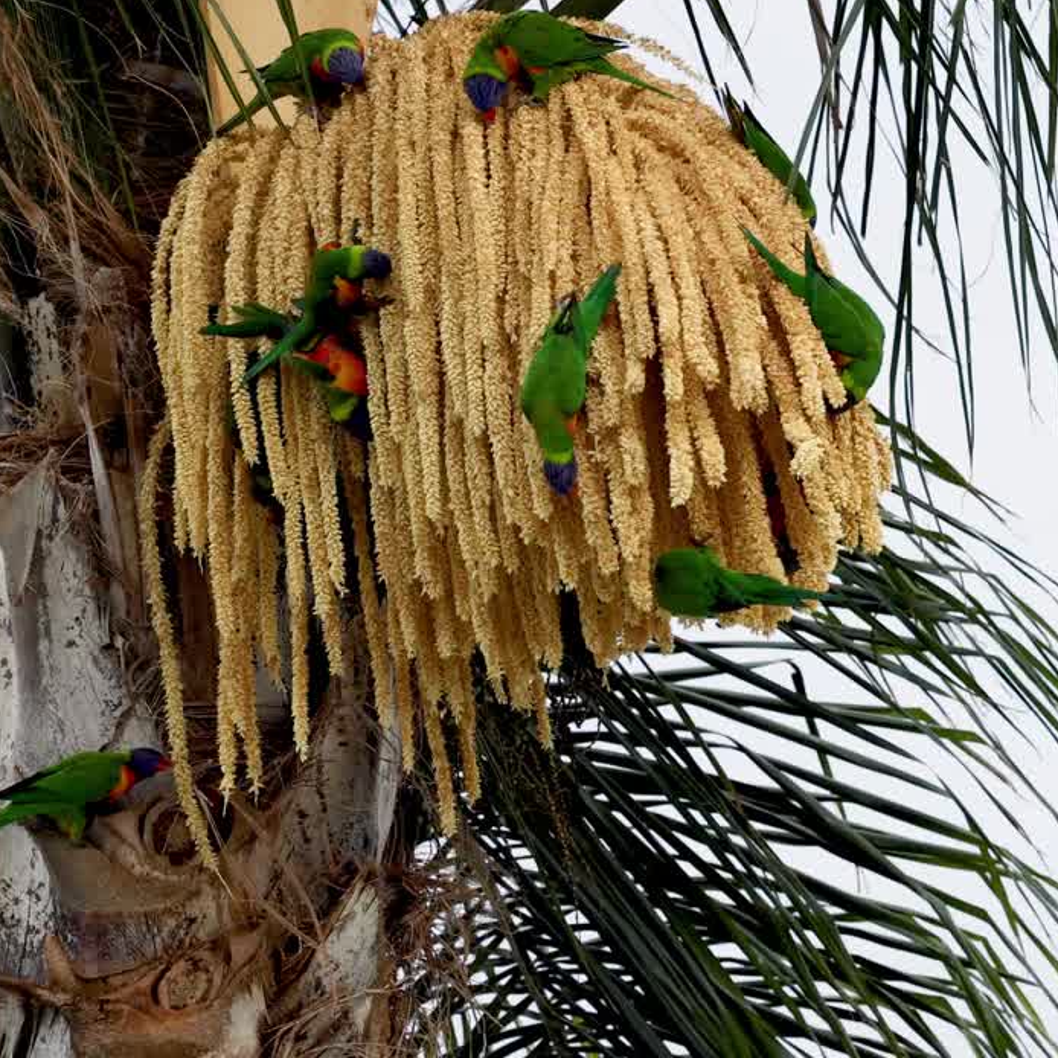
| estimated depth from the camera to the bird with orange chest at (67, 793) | 3.569 m |
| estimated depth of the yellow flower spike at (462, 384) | 3.233 m |
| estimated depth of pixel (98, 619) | 3.675 m |
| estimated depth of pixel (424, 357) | 3.269 m |
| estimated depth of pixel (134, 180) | 3.775 m |
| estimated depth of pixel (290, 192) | 3.416 m |
